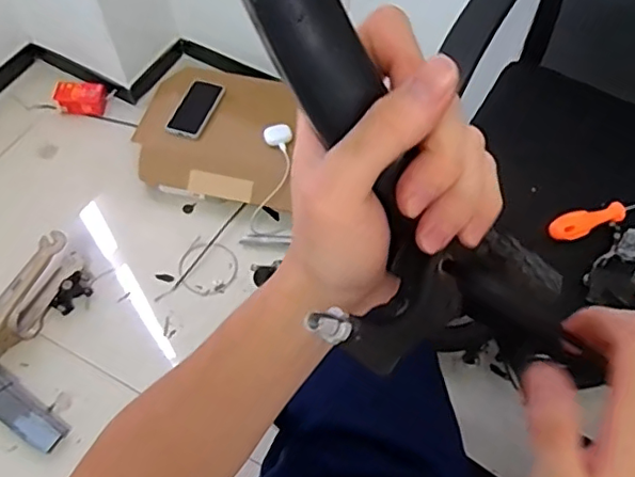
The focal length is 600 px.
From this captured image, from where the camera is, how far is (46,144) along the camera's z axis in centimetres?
142.8

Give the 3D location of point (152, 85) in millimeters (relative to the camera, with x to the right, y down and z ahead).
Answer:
(-398, -364, 1507)

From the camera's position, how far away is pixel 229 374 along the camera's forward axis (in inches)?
11.81

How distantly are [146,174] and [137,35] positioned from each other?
1.105ft

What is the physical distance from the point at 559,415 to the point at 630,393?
0.032m

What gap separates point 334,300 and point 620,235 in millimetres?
621

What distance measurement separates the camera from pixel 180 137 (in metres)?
1.349

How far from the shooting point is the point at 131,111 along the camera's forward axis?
59.14 inches

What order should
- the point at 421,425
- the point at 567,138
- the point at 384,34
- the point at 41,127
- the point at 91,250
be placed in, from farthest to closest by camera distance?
the point at 41,127, the point at 91,250, the point at 567,138, the point at 421,425, the point at 384,34

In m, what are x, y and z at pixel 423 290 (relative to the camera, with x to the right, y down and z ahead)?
(0.045, 0.023, 0.255)

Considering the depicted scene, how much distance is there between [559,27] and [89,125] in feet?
3.467

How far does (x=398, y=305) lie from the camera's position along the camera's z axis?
0.254 m

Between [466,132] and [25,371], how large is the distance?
112.3 cm

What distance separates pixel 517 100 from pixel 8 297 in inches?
36.71

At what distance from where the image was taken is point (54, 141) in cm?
144.0

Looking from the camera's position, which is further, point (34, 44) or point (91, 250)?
point (34, 44)

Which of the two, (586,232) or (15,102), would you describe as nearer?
(586,232)

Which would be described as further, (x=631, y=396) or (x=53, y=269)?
(x=53, y=269)

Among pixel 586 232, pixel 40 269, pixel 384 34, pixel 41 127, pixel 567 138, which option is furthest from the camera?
pixel 41 127

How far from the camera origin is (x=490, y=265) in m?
0.277

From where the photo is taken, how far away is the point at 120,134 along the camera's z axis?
1.450m

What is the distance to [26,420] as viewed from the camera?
104.0cm

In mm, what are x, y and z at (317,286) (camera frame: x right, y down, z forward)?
(0, 21, 255)
